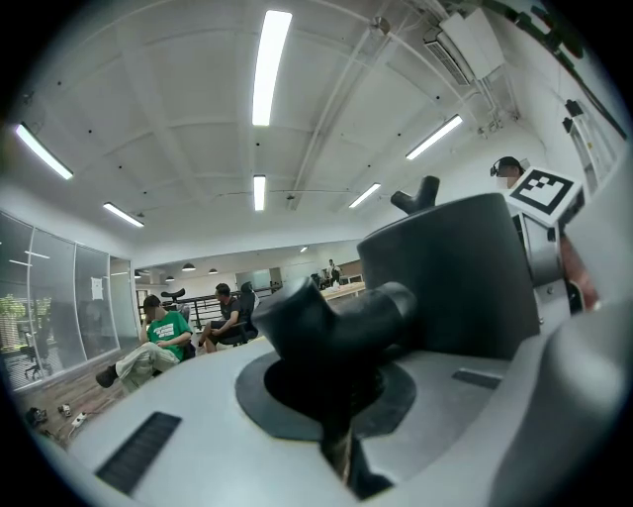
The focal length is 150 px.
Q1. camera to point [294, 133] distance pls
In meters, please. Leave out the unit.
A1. 2.4

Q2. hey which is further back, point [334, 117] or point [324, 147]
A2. point [324, 147]

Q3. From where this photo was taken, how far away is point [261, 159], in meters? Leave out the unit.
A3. 2.9

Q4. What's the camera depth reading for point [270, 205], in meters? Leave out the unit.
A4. 4.6

